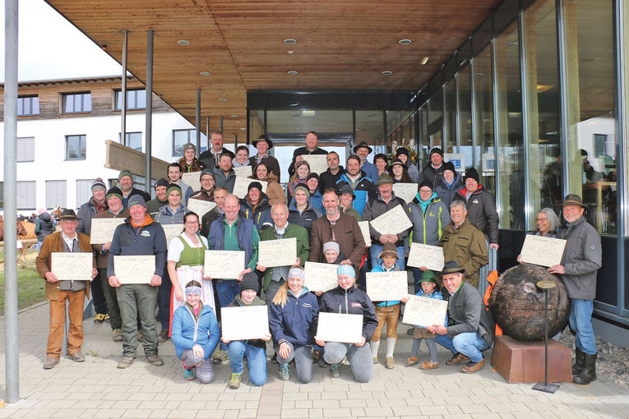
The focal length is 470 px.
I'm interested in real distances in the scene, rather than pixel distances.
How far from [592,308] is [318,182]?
4.01m

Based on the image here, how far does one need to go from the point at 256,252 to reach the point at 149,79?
5.57 meters

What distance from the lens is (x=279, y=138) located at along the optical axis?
14047 mm

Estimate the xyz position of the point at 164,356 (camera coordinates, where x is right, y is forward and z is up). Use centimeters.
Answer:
(-194, 611, -191)

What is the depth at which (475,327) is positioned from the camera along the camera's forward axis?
5391 millimetres

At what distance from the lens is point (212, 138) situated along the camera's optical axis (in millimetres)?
8914

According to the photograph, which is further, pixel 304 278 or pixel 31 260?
pixel 31 260

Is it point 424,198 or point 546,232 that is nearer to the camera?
point 546,232

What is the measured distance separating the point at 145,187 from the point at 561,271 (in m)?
7.31

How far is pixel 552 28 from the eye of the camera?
6.59 meters

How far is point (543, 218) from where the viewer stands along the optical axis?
5547 millimetres

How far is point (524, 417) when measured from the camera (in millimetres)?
4211

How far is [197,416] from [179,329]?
3.63 ft

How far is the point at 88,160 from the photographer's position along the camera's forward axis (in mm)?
35250

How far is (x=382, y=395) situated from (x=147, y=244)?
326 cm

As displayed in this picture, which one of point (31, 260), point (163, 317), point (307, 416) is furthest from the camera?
point (31, 260)

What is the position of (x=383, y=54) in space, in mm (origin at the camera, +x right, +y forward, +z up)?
(1540, 10516, 3456)

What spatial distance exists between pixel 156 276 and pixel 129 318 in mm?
635

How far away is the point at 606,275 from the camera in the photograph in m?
5.40

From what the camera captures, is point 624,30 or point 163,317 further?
point 163,317

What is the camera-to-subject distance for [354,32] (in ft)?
30.2

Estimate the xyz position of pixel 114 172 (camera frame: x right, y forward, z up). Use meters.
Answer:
(-14.10, 33.28, 2.58)

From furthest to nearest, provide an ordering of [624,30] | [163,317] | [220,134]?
[220,134], [163,317], [624,30]
